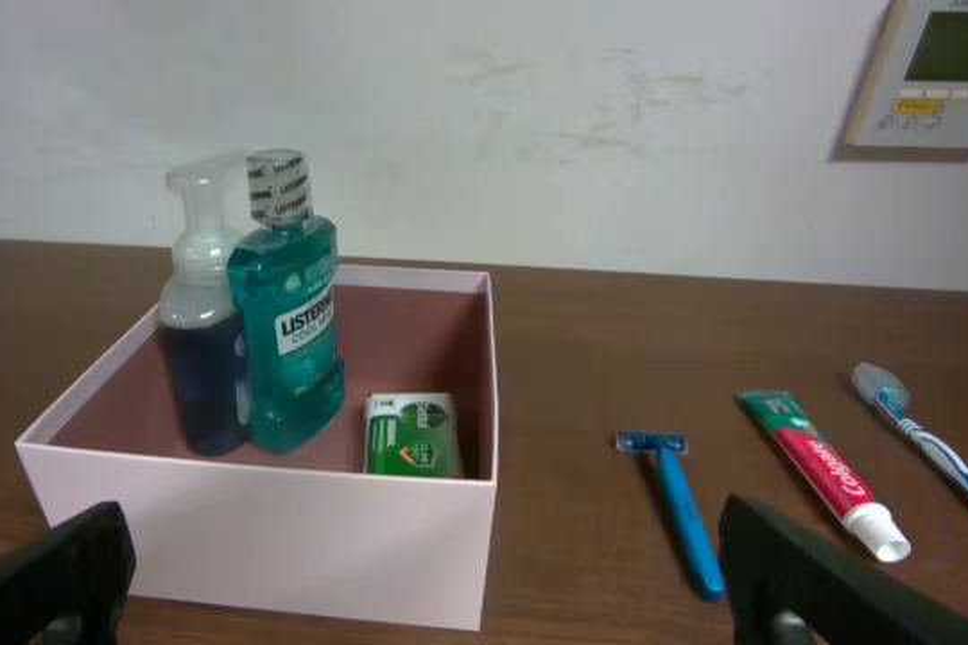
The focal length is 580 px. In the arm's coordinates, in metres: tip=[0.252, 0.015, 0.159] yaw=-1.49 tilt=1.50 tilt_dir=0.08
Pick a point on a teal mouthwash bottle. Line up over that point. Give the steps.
Teal mouthwash bottle: at (282, 262)
Going straight down, the gripper lands: below the picture
Error right in the picture ≈ -0.068 m
Error up in the picture ≈ 0.213 m
Picture right, in the arm's axes = (cos(yaw), sin(yaw)) = (cos(-1.49), sin(-1.49)) = (0.081, -0.997)
Picture up, in the arm's axes = (-sin(yaw), cos(yaw)) = (0.997, 0.081)
Move = error right × picture right + error up × picture up = -0.068 × (0.081, -0.997) + 0.213 × (0.997, 0.081) = (0.207, 0.085) m
Target = tip + move = (0.252, 0.015) + (0.207, 0.085) = (0.459, 0.100) m
Length of the move = √(0.207² + 0.085²) = 0.224 m
Lined up to begin with (within 0.02 m)? 0.224 ≥ 0.02, so no
